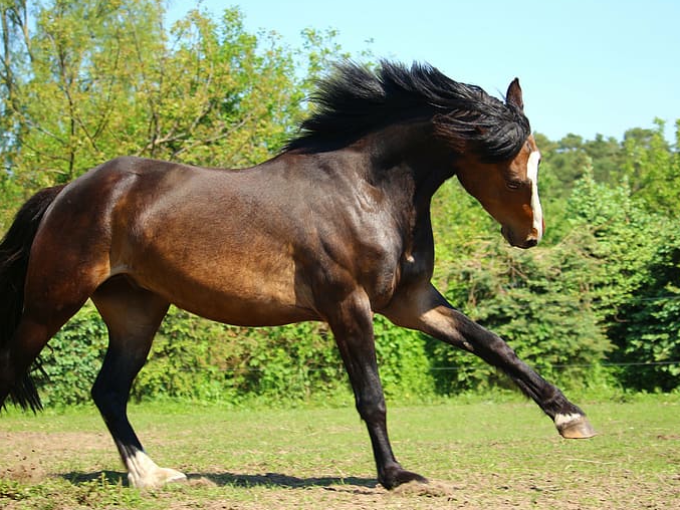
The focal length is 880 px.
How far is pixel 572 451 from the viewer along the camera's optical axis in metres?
7.86

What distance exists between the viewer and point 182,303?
601 cm

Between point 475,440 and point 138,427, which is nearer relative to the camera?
point 475,440

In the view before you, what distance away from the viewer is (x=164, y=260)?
19.2ft

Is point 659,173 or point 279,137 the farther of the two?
point 659,173

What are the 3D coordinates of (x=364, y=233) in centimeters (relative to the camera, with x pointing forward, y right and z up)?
(567, 16, 14)

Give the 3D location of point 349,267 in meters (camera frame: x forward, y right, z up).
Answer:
(5.64, 0.06, -0.08)

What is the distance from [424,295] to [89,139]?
49.4ft

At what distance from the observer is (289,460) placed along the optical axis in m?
7.73

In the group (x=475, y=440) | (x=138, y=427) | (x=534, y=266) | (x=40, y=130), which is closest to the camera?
(x=475, y=440)

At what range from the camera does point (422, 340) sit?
16353 mm

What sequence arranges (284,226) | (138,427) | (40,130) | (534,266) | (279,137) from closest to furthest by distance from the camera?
(284,226), (138,427), (534,266), (40,130), (279,137)

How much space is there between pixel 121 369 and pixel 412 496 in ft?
7.82

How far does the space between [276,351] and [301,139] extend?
9938mm

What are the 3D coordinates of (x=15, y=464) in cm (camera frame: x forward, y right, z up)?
(755, -275, -178)

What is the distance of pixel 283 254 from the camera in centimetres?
577

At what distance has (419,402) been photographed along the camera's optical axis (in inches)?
632

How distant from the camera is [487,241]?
55.4ft

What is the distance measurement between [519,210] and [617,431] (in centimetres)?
516

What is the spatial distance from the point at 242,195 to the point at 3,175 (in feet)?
54.3

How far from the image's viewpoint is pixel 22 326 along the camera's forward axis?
6146 millimetres

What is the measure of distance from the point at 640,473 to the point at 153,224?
380cm

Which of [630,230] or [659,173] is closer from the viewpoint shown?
[630,230]
